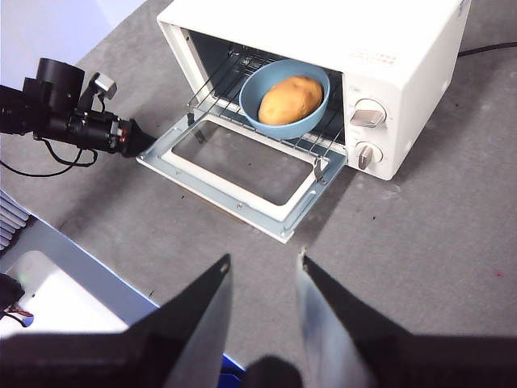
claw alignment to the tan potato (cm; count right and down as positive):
[+3, -2]
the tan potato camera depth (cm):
46
